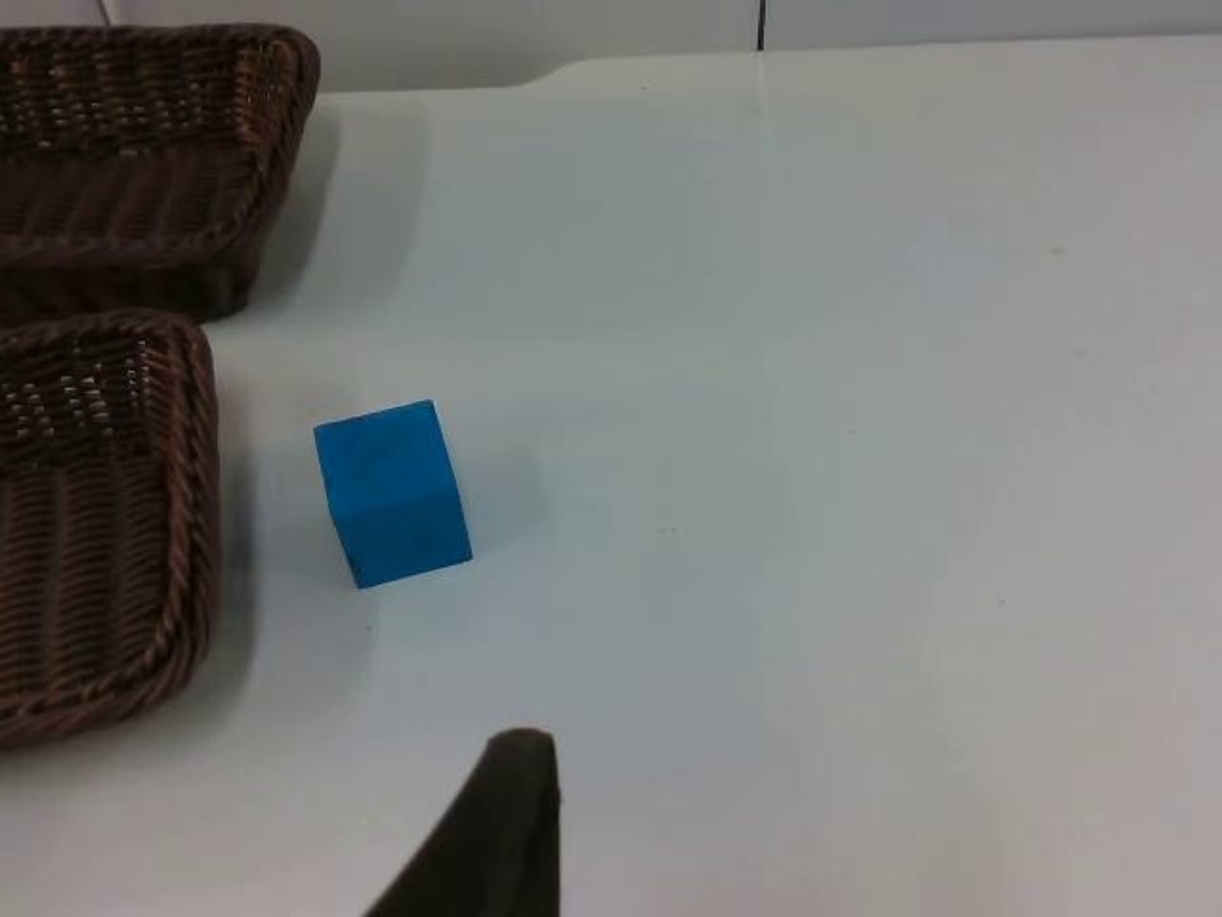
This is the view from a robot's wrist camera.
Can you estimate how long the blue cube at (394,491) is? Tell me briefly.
Roughly 0.068 metres at its longest.

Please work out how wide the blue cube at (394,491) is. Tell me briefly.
0.048 metres

